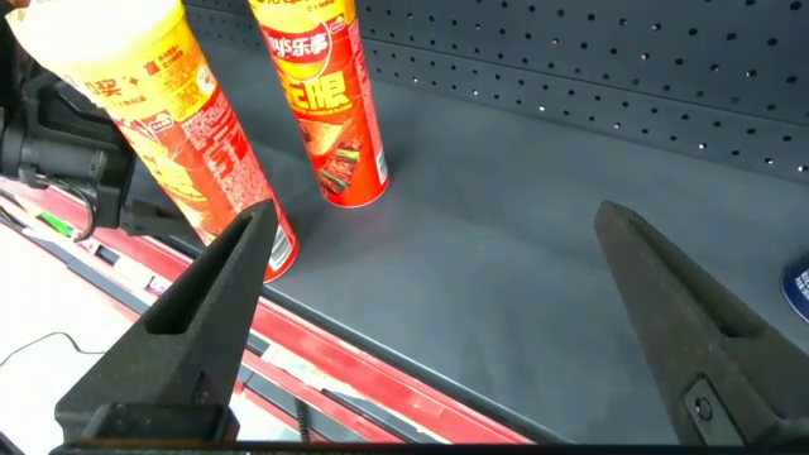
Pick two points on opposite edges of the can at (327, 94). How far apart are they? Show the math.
Real size ≈ 5.8 cm
Edge pixels: (292, 108), (368, 79)
Size in pixels = √((368 - 292)² + (108 - 79)²) = 81 px
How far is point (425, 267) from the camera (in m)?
0.33
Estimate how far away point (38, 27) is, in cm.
16.9
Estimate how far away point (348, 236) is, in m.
0.35
